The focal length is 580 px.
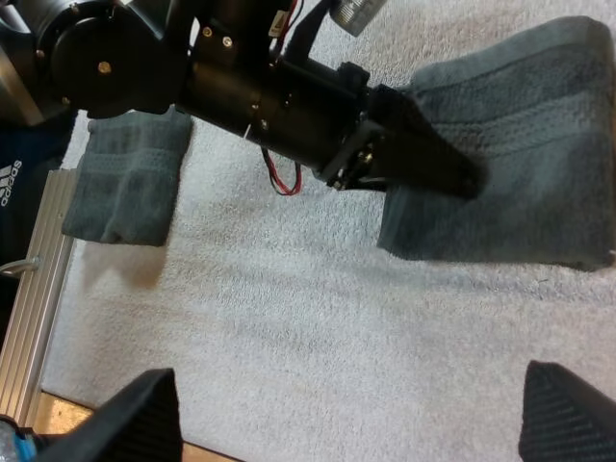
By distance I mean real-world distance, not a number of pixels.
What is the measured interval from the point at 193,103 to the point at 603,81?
247 millimetres

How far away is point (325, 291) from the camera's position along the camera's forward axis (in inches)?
18.17

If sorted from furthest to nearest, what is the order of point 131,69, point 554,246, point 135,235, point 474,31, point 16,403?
point 16,403 → point 135,235 → point 474,31 → point 554,246 → point 131,69

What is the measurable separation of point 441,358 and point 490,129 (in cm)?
16.0

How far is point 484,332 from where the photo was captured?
37.9 centimetres

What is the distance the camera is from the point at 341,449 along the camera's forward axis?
0.42 metres

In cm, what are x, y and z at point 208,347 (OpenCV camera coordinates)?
(-9.5, 9.7, 52.5)

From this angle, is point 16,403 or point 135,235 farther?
point 16,403

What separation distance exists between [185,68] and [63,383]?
1.540 feet

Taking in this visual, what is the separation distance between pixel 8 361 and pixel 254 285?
38.3 centimetres

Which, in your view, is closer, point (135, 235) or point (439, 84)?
point (439, 84)

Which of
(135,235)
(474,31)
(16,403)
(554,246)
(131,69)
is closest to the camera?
(131,69)

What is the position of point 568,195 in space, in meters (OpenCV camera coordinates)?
(0.151, -0.026, 0.351)

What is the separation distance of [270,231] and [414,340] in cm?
16.8

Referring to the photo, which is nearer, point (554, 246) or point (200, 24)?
point (200, 24)

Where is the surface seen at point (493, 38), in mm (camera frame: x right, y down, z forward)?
(127, -143, 421)

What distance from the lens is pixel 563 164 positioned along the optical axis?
1.183ft

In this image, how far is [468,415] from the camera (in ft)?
1.23

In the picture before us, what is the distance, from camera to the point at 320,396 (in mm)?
444

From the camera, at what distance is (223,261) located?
538 millimetres

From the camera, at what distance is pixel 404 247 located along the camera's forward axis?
41.9cm

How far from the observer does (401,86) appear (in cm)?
46.0

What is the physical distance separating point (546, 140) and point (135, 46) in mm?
252
